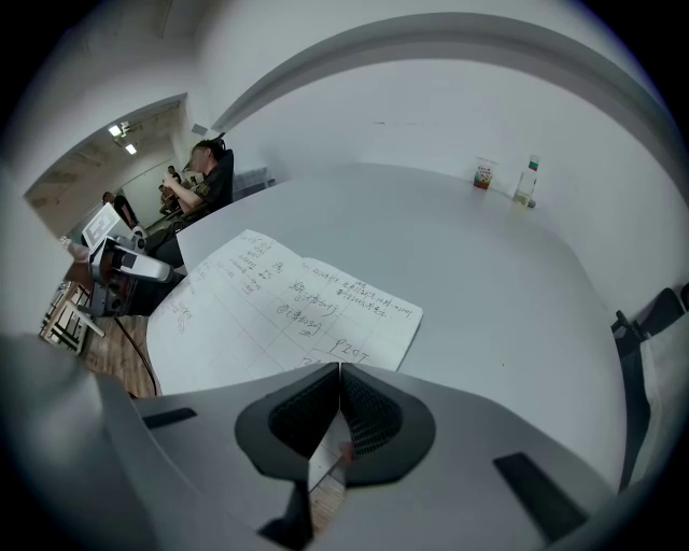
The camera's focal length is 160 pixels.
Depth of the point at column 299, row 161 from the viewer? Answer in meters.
1.082 meters
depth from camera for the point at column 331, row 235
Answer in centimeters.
23.6 centimeters
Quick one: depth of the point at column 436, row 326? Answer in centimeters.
12.2 centimeters
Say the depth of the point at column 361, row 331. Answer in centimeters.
12.5 centimeters
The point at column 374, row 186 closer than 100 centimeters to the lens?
Yes
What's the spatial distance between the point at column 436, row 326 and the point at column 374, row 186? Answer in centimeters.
42.8 centimeters
